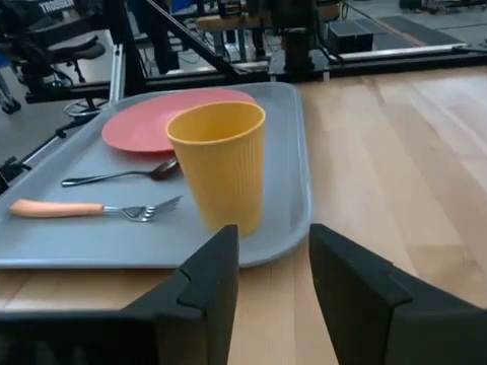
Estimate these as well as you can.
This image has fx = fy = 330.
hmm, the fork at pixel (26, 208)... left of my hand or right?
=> Left
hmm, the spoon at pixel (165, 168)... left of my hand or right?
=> Left
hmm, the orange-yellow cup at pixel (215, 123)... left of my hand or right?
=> Left
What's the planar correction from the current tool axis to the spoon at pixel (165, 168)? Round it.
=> 0.11 meters to the left, 0.07 meters down
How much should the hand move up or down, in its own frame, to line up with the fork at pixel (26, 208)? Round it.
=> 0.09 meters down
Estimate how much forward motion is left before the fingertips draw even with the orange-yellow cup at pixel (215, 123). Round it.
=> 0.20 meters
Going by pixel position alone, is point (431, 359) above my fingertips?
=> No
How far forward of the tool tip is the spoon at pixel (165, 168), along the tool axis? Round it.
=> 0.28 meters
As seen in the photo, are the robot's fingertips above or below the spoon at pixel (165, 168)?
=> Below
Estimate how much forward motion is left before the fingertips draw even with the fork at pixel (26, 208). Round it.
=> 0.23 meters
